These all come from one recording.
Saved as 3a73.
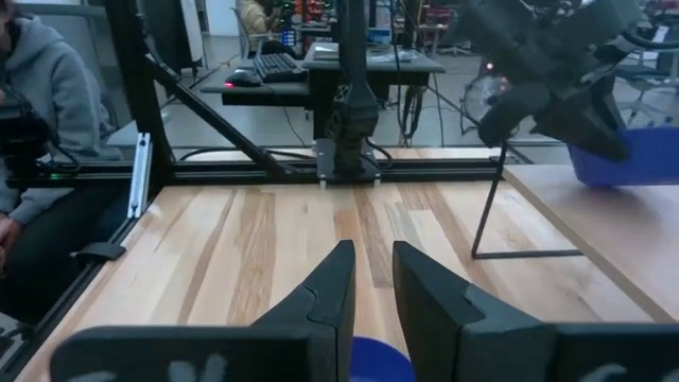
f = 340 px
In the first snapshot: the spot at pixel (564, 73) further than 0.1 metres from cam Yep.
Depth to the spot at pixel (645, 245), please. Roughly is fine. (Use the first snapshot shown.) 0.29 metres.
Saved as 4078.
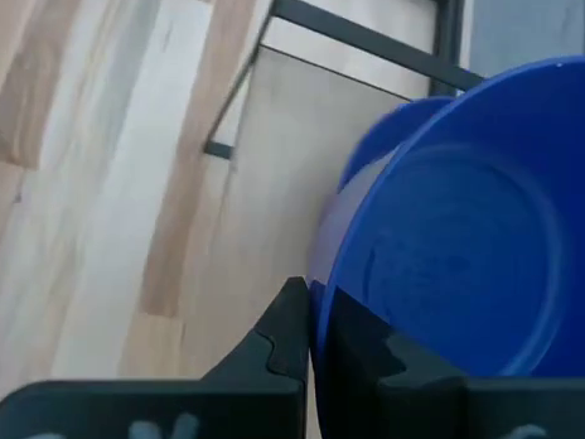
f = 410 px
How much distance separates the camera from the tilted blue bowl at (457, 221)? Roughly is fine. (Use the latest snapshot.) 0.14 metres.
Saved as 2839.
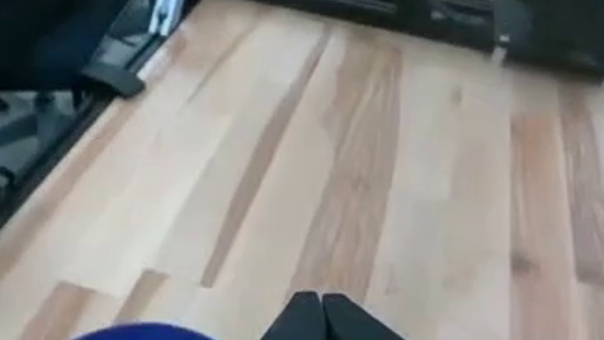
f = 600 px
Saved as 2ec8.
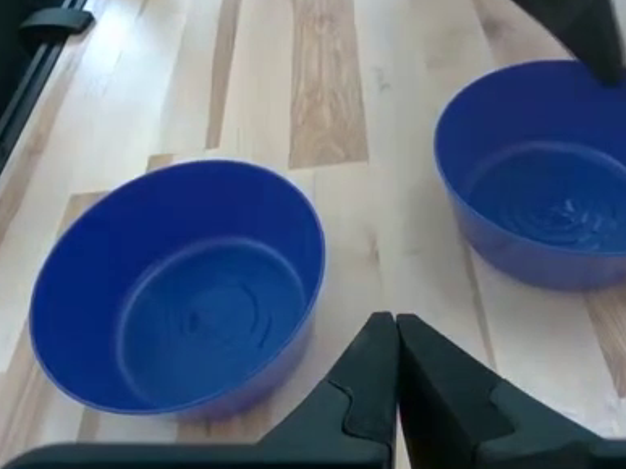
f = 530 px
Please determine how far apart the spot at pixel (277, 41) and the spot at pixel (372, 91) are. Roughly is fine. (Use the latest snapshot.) 0.10 metres.
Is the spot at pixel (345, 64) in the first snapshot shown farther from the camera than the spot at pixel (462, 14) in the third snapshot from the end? Yep.
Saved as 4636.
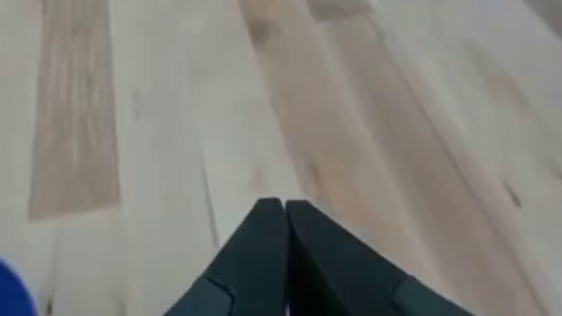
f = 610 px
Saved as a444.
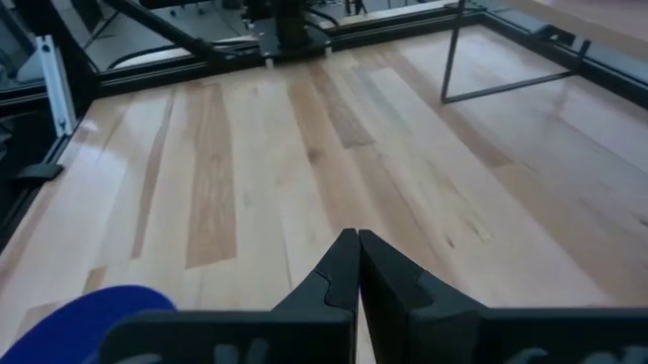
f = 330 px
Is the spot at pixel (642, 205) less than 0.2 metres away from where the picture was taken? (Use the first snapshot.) Nope.
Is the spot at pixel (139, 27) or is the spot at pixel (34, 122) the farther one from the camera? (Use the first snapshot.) The spot at pixel (34, 122).
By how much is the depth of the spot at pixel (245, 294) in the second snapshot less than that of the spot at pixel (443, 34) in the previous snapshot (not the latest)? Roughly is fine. 0.20 metres.
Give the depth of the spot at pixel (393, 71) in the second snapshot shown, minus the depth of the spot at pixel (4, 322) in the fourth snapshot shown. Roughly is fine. 0.15 metres.
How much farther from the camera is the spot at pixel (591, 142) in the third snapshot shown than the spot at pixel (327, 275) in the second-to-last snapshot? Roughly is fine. 0.45 metres.
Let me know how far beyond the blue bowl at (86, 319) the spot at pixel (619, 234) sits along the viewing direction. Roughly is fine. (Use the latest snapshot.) 0.04 metres.
